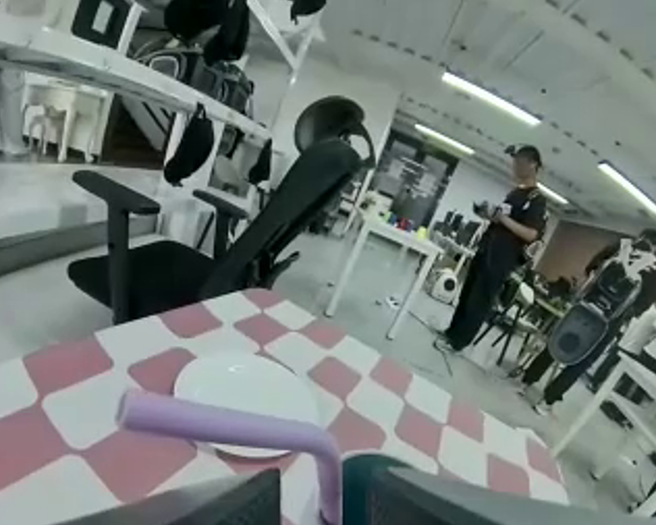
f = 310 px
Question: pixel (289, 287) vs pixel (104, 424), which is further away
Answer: Pixel (289, 287)

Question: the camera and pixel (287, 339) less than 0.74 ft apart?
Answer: No

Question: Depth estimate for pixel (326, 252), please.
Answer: 12.7 ft

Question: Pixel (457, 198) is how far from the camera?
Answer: 16.1 ft

